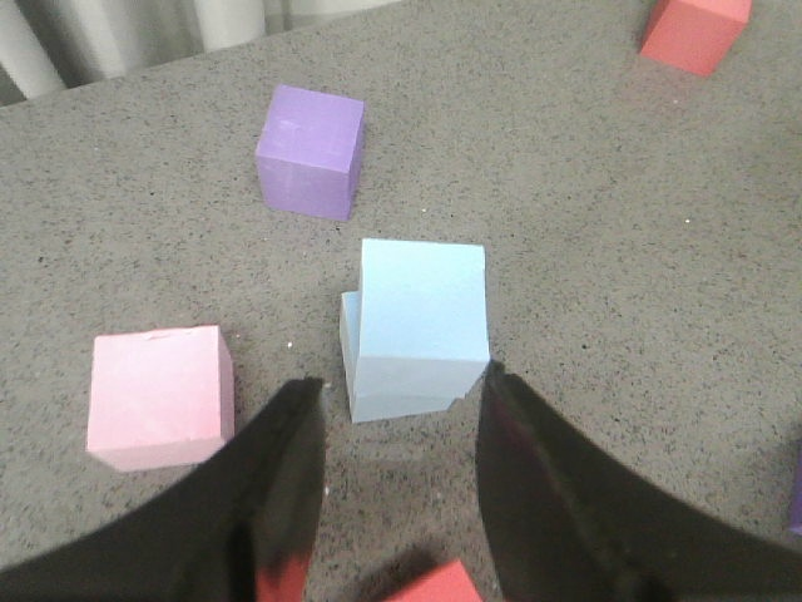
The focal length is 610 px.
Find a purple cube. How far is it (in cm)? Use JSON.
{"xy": [310, 149], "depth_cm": 38.6}
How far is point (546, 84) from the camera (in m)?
0.516
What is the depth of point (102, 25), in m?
0.451
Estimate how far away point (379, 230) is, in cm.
43.6
